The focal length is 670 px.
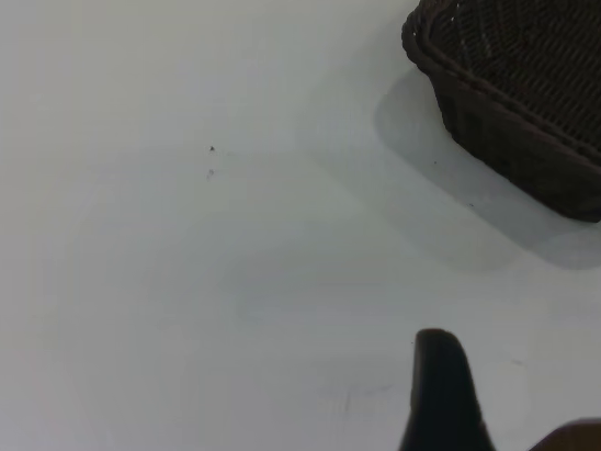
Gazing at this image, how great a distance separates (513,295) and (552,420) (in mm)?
82

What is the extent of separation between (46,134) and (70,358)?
179 millimetres

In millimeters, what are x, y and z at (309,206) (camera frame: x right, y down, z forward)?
(7, -13, 481)

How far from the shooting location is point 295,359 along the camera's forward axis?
43.2 cm

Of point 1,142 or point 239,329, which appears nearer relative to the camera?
point 239,329

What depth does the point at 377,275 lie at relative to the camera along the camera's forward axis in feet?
1.493

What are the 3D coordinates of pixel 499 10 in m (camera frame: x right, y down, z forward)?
(0.144, -0.155, 0.484)

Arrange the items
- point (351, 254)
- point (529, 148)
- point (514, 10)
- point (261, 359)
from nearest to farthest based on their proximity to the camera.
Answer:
point (529, 148) < point (261, 359) < point (351, 254) < point (514, 10)

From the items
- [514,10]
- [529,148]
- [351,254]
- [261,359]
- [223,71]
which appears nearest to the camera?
[529,148]

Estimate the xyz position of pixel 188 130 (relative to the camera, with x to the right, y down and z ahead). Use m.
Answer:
(-0.085, -0.073, 0.516)

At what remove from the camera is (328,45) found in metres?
0.549

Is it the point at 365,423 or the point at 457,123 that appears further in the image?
the point at 457,123

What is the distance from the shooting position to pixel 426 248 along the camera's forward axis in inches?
18.23

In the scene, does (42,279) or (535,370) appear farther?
(42,279)

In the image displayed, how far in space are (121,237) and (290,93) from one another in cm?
17.0

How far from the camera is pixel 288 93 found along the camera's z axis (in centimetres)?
52.8

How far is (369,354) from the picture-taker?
431mm

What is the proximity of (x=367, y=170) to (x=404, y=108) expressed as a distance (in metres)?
0.064

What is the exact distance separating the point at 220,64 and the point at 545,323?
0.315m

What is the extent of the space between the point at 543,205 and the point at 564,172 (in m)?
0.077

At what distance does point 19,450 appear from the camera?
41.5cm

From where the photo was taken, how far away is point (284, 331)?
1.444 feet

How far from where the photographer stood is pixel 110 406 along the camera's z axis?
1.391ft
